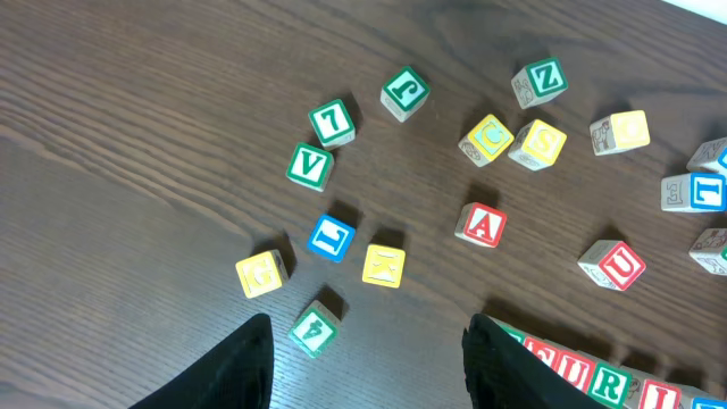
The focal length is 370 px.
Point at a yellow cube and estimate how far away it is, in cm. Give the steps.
Position in the image: (384, 257)
Edges: (364, 262), (402, 269)
Size in the image = sqrt((402 - 364)^2 + (269 - 262)^2) = 39 px
Physical size: about 3.1 cm
Distance from the camera = focal length * physical size / size in the image = 370 * 3.1 / 39 = 29.4 cm
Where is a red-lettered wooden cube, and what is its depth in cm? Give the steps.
Position in the image: (481, 223)
Edges: (474, 242), (487, 207)
Size in the image = sqrt((487 - 474)^2 + (242 - 207)^2) = 37 px
Physical size: about 3.0 cm
Distance from the camera = focal length * physical size / size in the image = 370 * 3.0 / 37 = 30.0 cm
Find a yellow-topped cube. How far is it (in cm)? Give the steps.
Position in the image: (485, 142)
Edges: (469, 157), (504, 125)
Size in the image = sqrt((504 - 469)^2 + (157 - 125)^2) = 47 px
Physical size: about 3.8 cm
Distance from the camera = focal length * physical size / size in the image = 370 * 3.8 / 47 = 29.9 cm
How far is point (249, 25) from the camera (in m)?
0.34
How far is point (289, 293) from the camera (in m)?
0.32
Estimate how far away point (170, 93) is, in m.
0.33
